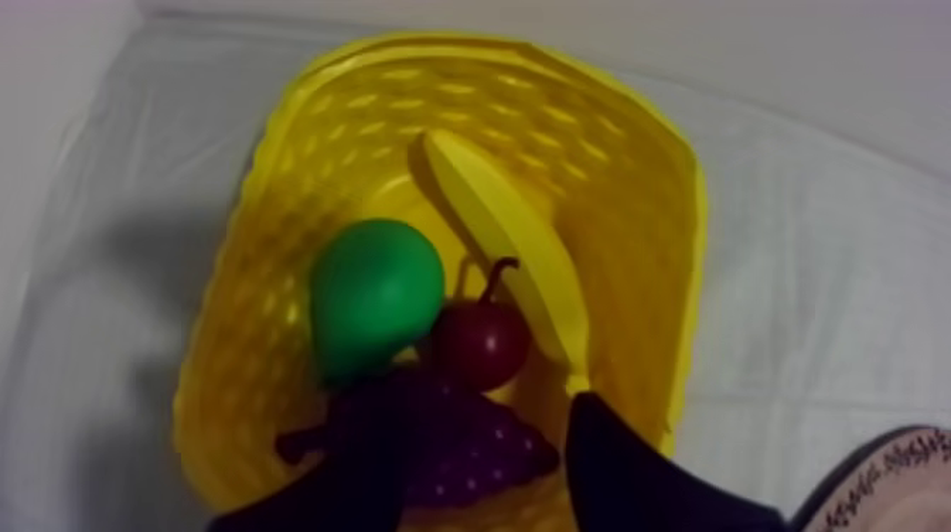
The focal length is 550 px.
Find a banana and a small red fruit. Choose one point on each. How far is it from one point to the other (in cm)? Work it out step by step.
Banana: at (513, 234), depth: about 28.8 cm
Small red fruit: at (480, 334), depth: about 26.8 cm
Difference across the image: about 5.3 cm
Depth difference = 28.8 - 26.8 = 2.0 cm
Total distance = sqrt(difference across the image^2 + depth difference^2) = sqrt(5.3^2 + 2.0^2) = 5.7 cm
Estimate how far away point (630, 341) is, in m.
0.249
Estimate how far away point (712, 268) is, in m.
0.341
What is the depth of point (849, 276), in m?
0.346
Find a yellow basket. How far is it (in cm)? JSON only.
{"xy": [596, 156], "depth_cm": 28.0}
